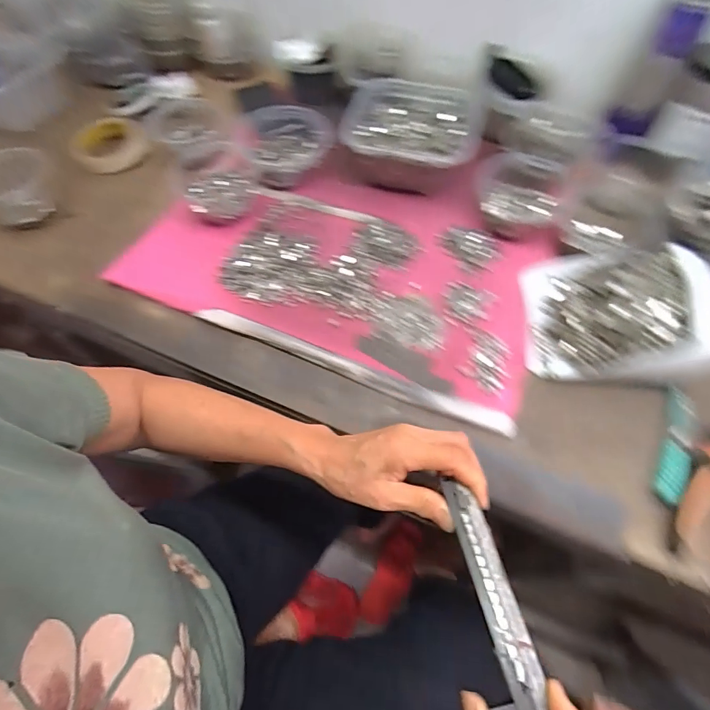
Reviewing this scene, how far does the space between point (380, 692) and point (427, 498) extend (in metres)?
0.33

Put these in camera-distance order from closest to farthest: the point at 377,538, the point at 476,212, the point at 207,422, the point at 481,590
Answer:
the point at 481,590
the point at 207,422
the point at 476,212
the point at 377,538

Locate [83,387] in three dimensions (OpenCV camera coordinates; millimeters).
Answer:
(-216, 26, 326)

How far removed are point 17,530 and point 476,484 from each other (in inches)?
11.28

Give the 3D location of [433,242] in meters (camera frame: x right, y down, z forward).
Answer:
(0.106, -0.151, 0.551)

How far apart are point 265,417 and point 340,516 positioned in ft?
0.86

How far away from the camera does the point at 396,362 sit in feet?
1.53

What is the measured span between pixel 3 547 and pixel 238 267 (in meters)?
0.37

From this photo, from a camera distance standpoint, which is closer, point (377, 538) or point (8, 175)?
point (8, 175)

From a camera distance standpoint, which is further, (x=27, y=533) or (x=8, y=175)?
(x=8, y=175)

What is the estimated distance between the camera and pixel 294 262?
20.75 inches

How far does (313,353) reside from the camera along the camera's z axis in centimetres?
47.3

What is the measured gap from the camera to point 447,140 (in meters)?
0.60

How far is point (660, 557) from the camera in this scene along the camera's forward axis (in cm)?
37.5

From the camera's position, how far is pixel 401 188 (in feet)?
1.97

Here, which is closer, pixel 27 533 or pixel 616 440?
pixel 27 533

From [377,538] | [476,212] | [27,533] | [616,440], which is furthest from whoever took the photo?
[377,538]

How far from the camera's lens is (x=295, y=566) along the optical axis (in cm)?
56.1

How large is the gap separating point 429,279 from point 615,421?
0.864 feet

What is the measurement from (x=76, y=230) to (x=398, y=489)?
0.59 m

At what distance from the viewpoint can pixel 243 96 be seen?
2.576 feet

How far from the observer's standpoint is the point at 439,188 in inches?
23.27

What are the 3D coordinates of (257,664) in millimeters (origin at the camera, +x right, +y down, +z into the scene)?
(-117, 374, 496)
